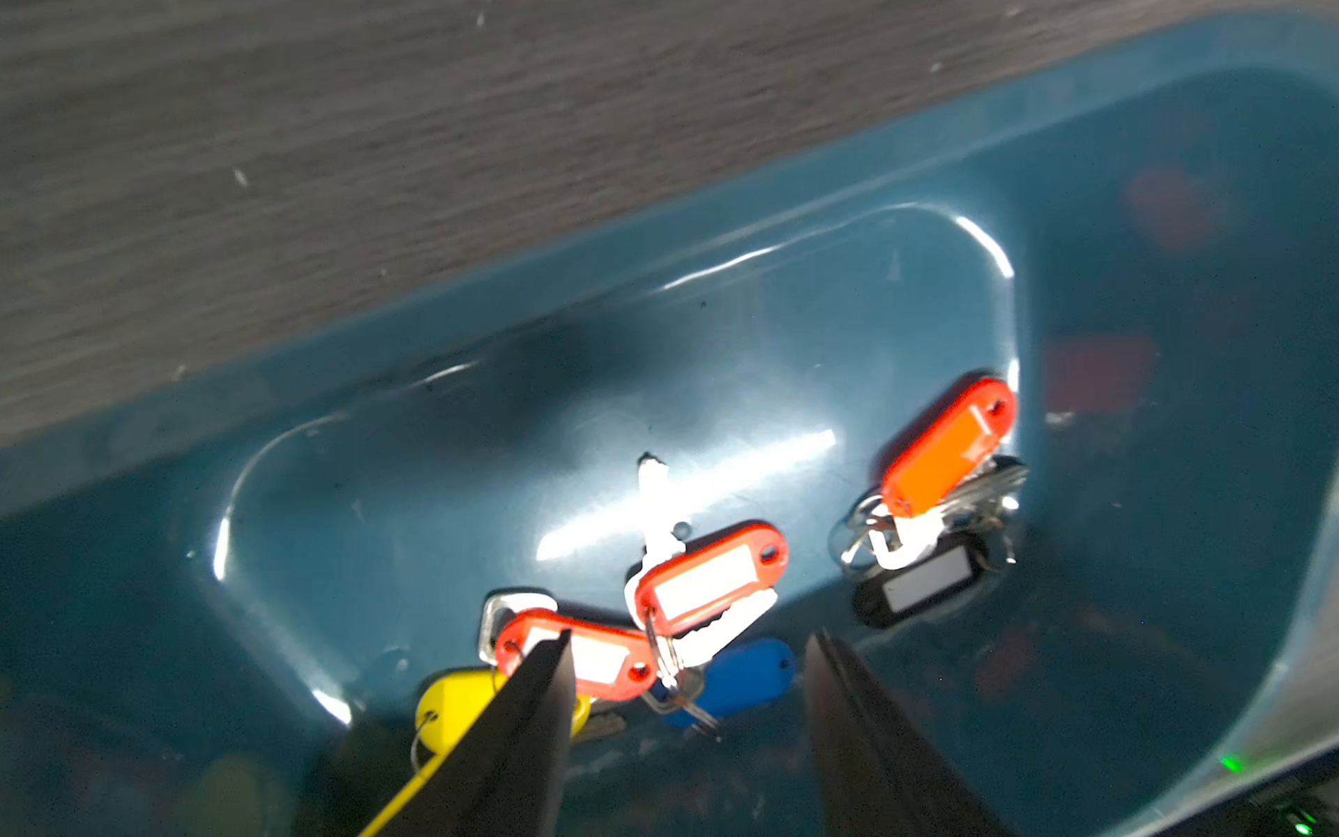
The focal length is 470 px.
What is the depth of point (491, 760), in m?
0.063
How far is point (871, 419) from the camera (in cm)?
13.3
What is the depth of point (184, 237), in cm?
9.2
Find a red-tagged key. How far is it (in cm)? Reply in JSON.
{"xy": [699, 582], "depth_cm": 13.4}
